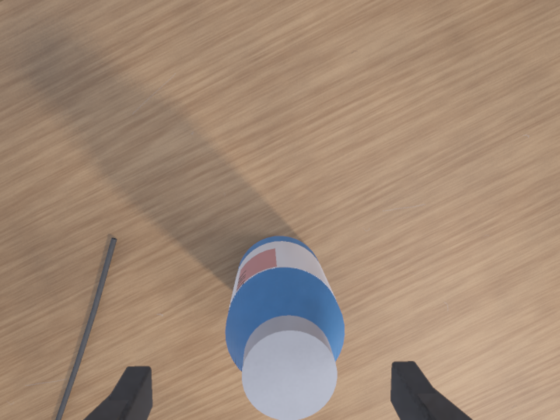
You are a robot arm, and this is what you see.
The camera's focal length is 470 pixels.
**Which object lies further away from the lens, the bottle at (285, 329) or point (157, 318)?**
point (157, 318)

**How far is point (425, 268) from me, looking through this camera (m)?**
0.260

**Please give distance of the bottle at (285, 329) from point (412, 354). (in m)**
0.148

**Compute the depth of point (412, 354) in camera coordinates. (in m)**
0.266

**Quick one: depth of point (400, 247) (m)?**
0.258

